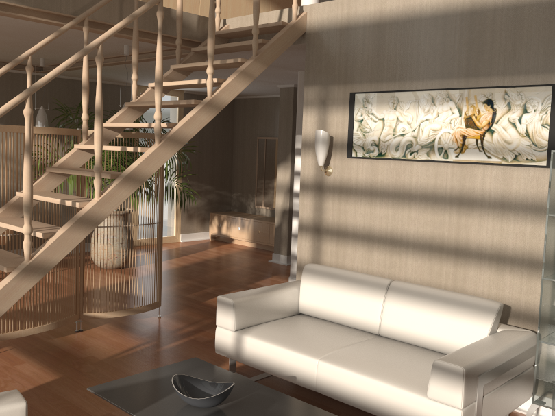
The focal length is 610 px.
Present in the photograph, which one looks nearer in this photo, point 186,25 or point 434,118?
point 434,118

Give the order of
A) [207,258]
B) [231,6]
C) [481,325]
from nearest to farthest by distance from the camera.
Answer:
[481,325], [231,6], [207,258]

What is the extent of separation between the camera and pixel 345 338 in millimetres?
3750

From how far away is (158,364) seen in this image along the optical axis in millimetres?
4322

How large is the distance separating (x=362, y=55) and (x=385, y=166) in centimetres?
84

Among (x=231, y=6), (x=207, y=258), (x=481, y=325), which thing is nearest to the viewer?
(x=481, y=325)

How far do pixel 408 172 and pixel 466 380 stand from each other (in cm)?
176

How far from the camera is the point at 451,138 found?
398 cm

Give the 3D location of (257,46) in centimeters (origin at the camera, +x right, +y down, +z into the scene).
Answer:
(-15, -119, 448)

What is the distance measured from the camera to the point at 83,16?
447 cm

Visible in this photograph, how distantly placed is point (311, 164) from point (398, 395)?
2.24 metres

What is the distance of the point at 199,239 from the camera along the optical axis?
10054 millimetres

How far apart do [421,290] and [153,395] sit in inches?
66.6

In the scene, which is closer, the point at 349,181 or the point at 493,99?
the point at 493,99

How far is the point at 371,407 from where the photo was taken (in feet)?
10.4

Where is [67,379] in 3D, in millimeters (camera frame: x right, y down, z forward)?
(-1368, 1116, 4012)

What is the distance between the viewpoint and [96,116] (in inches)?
143

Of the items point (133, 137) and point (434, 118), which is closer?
point (434, 118)

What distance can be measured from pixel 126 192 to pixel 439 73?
86.2 inches

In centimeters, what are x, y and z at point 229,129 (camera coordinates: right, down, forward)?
(-81, -134, 1035)

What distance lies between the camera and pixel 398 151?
427cm

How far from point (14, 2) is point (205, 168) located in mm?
5895

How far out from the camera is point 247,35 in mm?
5227
